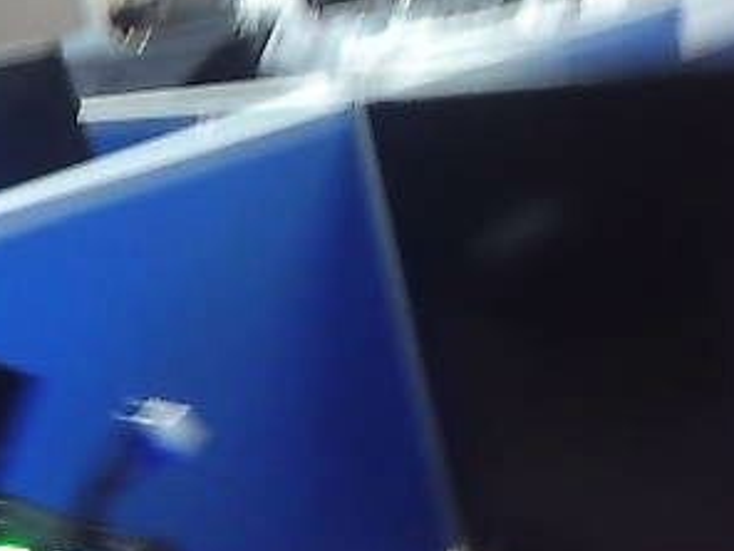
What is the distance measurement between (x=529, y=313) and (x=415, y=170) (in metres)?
0.104

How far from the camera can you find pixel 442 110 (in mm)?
642

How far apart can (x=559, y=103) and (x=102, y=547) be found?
0.323 meters

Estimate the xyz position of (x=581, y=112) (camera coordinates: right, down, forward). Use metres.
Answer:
(0.108, -0.083, 0.587)

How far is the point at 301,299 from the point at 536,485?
32.1cm

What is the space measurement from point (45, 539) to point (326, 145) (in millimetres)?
487

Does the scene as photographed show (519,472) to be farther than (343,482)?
No

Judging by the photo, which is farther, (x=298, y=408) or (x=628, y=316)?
(x=298, y=408)

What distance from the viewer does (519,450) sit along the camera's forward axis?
0.698m

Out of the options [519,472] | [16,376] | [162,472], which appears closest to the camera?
[16,376]

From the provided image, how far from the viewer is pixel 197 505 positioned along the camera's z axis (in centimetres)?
91.4

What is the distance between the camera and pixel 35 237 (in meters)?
0.793

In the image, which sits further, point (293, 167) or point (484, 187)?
point (293, 167)

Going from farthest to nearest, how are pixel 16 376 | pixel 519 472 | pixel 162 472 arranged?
pixel 162 472, pixel 519 472, pixel 16 376

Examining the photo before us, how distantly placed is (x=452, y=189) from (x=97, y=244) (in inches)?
11.94

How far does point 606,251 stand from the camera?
1.992ft

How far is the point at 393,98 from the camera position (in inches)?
26.06

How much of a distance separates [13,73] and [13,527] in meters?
0.688

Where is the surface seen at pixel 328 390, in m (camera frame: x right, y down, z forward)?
(-0.034, 0.100, 0.994)

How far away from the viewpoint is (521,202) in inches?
24.77

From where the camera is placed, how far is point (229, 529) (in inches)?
36.95

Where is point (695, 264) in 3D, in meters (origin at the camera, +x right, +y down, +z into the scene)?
(0.158, -0.007, 0.579)

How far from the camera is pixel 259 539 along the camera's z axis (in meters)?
0.960
